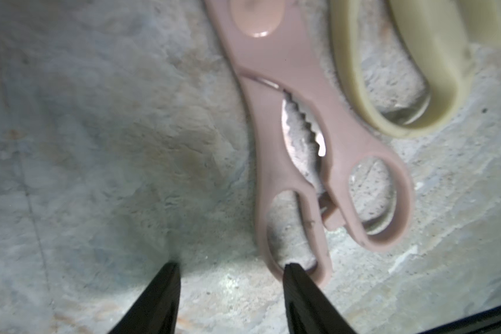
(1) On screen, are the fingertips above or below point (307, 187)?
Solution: below
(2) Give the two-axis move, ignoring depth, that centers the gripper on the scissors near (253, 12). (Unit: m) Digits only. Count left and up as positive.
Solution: [-0.007, +0.100]
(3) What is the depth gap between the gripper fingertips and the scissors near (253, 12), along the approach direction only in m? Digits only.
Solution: 0.012
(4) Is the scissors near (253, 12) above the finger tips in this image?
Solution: yes
